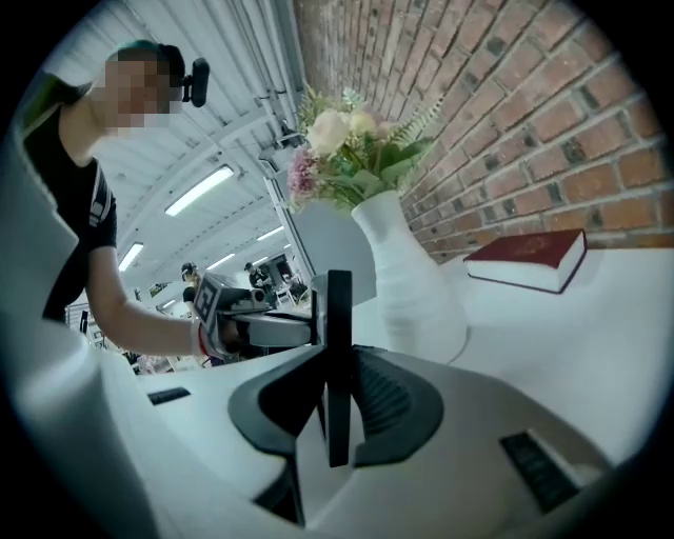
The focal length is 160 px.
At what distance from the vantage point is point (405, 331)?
6.03 inches

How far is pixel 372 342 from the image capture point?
0.866 ft

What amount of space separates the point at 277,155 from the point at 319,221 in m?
1.820

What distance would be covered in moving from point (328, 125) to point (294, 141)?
7.617ft

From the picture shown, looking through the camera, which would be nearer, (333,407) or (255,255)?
(333,407)

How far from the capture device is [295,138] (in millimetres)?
1698

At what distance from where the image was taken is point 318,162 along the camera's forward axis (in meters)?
0.132

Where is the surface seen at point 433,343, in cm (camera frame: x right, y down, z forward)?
(9.9, 8.1, 13.6)

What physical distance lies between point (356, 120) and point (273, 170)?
2.655 meters

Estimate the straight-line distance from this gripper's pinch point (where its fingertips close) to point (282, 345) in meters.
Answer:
0.085

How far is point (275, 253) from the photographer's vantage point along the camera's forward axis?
3.997 metres

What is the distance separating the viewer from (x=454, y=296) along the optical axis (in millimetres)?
142

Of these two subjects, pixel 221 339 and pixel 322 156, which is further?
pixel 221 339

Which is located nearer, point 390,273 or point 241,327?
point 390,273

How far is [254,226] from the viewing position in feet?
12.172

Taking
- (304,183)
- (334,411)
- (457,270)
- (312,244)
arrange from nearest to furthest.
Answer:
(334,411), (304,183), (457,270), (312,244)

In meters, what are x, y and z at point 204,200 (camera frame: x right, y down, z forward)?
(-2.486, -1.206, 2.357)

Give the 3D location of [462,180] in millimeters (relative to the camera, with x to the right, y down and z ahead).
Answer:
(368, -244, 355)

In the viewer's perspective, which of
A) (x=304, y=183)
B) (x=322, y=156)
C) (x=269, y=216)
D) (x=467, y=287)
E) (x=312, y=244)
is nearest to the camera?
(x=322, y=156)

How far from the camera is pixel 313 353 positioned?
90 millimetres

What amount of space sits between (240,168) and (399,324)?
2.620 metres

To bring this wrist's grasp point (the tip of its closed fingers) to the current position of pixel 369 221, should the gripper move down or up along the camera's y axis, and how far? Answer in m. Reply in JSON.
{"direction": "up", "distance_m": 0.098}

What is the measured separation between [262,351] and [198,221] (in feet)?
13.455

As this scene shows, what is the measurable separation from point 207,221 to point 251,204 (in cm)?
110.5

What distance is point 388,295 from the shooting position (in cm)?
15.7

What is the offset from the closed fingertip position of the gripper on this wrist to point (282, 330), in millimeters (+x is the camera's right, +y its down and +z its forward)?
(-53, 21, 57)

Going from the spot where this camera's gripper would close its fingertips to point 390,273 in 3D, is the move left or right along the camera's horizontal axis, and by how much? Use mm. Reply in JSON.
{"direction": "right", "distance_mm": 62}
